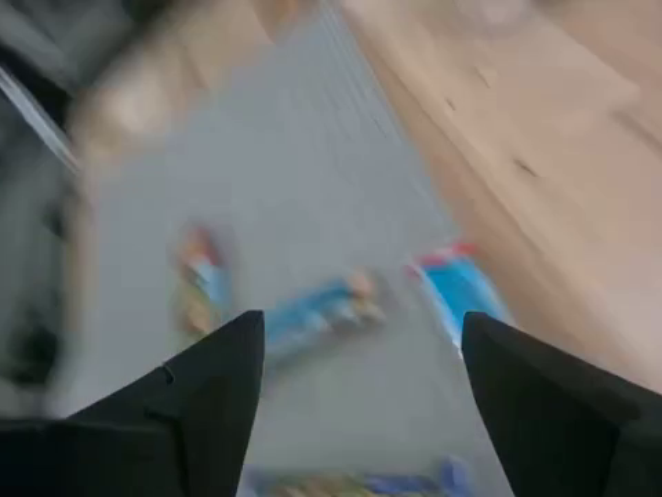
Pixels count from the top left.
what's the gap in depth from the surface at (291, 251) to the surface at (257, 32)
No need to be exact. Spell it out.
Fifteen centimetres
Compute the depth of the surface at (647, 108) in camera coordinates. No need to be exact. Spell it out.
Twenty-five centimetres
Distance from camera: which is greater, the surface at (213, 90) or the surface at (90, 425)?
The surface at (213, 90)
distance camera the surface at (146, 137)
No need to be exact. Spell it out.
Fifty-three centimetres
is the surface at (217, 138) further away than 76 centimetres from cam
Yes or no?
No
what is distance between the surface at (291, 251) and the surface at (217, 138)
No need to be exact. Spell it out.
Eighteen centimetres
